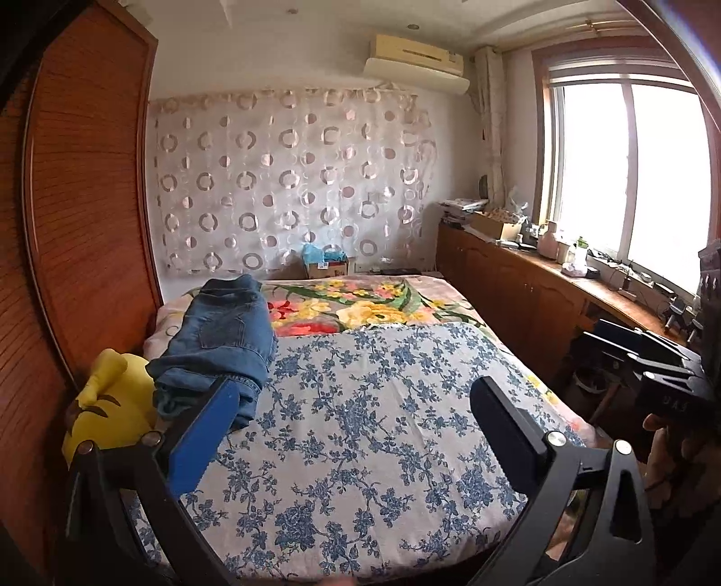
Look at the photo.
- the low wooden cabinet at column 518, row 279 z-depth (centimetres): 152.0
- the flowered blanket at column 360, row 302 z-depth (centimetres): 135.6
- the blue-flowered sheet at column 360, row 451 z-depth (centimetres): 34.1
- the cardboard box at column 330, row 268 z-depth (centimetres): 201.4
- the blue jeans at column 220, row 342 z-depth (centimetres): 38.2
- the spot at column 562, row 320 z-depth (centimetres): 120.6
